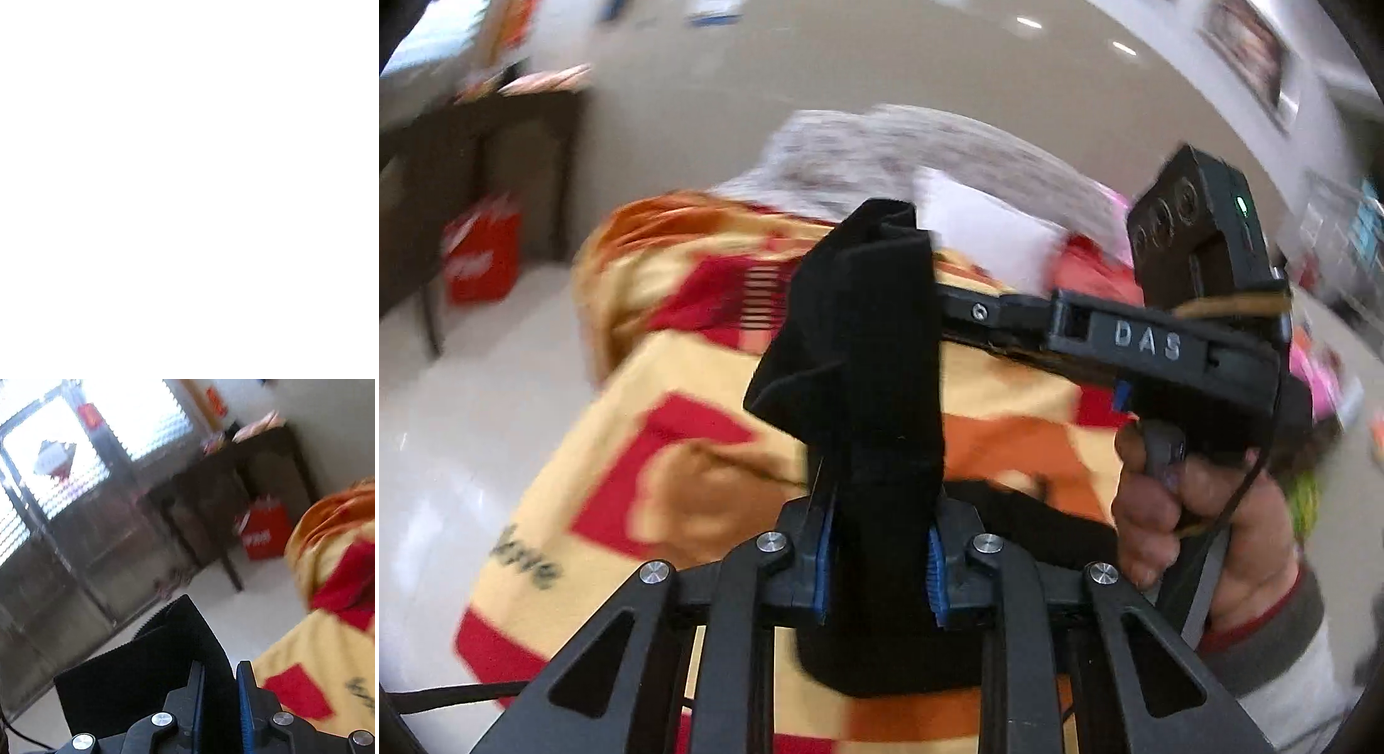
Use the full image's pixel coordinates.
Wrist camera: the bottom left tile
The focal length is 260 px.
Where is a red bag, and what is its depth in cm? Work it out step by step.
Position in the image: (262, 533)
Opposite edges: (238, 535), (291, 522)
Span in pixels = √((291 − 238)² + (535 − 522)²) = 55 px
Actual span ≈ 36.3 cm
Distance = focal length × actual span / span in pixels = 260 × 36.3 / 55 = 171.6 cm
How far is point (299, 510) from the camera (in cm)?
175.9
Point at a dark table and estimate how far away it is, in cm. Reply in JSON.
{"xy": [260, 447], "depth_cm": 132.2}
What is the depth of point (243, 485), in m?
2.175
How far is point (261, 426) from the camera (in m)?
1.308
